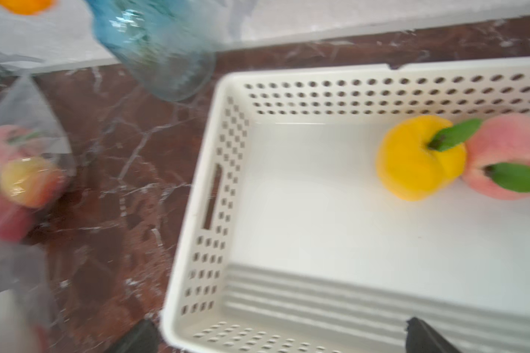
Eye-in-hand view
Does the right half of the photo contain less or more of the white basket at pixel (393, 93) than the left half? more
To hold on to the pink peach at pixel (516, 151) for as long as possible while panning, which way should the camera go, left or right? right
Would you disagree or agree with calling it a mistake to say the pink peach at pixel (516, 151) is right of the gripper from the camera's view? disagree
